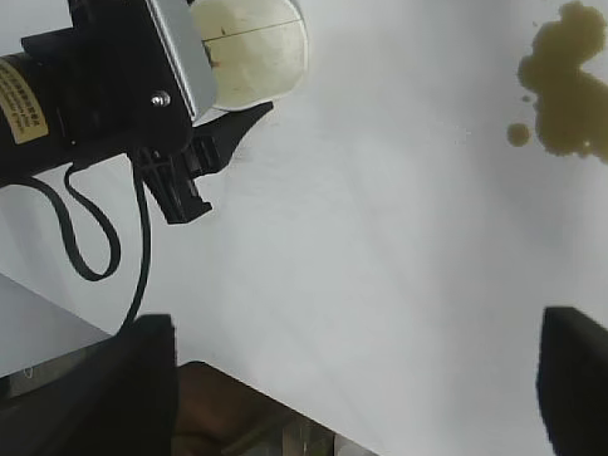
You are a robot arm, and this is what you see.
(1) What distance separates the stain at (580, 108) from the camera?
(A) 23 inches
(B) 11 inches
Solution: (B)
(2) From this vantage point, how far off is the point at (150, 455)?
(A) 4 inches
(B) 21 inches
(C) 10 inches
Solution: (A)
(3) Need the farther of the point at (3, 349) and the cup at (254, 43) from the camera.
(A) the cup at (254, 43)
(B) the point at (3, 349)
Solution: (B)
